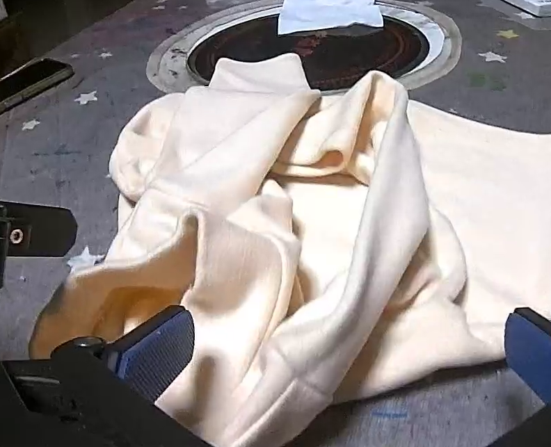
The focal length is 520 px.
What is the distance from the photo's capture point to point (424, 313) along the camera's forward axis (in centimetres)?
18.9

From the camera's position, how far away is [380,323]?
0.188m

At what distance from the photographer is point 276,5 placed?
0.611 metres

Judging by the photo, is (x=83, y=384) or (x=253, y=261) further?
(x=253, y=261)

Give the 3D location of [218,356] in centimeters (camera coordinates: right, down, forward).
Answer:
(-2.1, 4.7, 17.7)

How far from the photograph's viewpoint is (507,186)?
257 mm

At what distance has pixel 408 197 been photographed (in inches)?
7.97

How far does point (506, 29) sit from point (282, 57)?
24.4cm

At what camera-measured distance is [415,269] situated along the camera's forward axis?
0.664ft

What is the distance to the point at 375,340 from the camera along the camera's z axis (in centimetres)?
18.4

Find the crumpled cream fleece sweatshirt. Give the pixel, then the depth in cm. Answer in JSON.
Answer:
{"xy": [321, 221], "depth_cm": 26.3}

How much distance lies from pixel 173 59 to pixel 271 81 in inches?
5.38

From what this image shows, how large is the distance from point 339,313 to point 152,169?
165 millimetres

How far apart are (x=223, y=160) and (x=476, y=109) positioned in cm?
19.6

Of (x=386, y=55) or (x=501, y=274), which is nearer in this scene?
(x=501, y=274)

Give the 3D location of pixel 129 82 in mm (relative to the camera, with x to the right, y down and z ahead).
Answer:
(-141, -130, 462)

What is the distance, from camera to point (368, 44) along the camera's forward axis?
0.479 m
